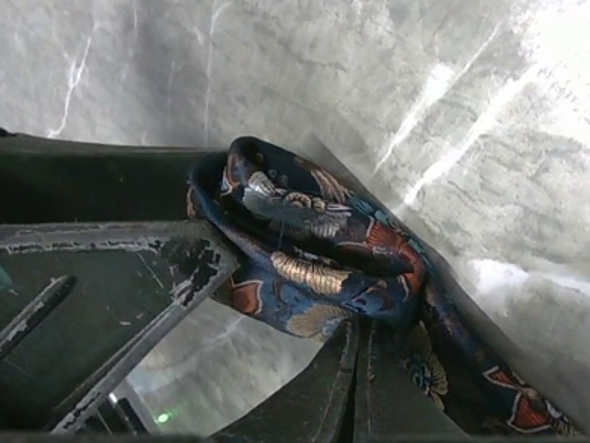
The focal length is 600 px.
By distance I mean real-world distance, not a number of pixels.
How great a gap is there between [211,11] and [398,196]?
8.3 centimetres

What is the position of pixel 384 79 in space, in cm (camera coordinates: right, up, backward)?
(2.0, 3.2, -13.4)

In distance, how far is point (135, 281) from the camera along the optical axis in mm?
139

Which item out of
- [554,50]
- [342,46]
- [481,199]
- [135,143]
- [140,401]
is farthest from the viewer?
[140,401]

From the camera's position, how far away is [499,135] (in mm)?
114

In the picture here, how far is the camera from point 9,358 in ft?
0.479

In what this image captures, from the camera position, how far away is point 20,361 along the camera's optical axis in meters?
0.146

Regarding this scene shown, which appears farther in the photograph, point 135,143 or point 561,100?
point 135,143

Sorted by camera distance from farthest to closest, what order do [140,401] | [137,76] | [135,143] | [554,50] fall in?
[140,401] > [135,143] > [137,76] > [554,50]

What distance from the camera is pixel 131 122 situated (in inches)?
9.82

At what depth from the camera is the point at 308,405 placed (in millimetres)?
90

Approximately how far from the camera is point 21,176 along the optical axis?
18.4cm

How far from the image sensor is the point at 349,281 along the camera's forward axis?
0.130m

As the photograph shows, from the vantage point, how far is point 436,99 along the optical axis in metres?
0.124

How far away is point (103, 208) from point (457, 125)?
0.364ft

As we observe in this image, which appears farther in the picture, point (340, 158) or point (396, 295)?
point (340, 158)

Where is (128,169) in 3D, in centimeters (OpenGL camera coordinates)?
(-4.7, 1.5, -18.1)

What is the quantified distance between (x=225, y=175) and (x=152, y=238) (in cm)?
2.3

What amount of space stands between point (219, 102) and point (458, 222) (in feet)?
0.311

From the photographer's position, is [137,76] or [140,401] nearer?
[137,76]

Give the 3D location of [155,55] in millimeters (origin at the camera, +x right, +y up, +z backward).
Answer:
(-47, 57, -217)

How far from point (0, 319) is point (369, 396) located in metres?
0.091

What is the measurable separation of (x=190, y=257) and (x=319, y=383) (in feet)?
0.162
